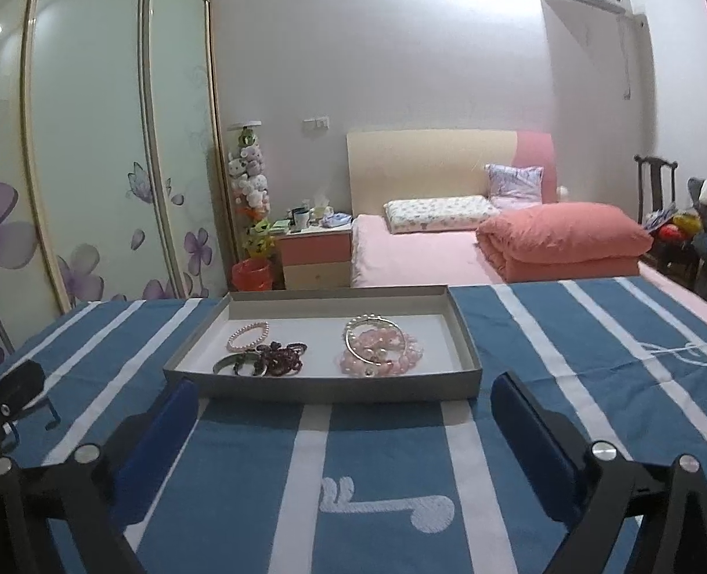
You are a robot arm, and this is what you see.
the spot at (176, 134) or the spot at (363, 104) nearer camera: spot at (176, 134)
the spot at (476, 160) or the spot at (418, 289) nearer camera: spot at (418, 289)
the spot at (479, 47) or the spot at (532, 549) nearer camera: spot at (532, 549)
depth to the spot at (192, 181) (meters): 1.85
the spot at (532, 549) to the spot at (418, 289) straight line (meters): 0.37
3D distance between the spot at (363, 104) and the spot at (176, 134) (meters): 1.20
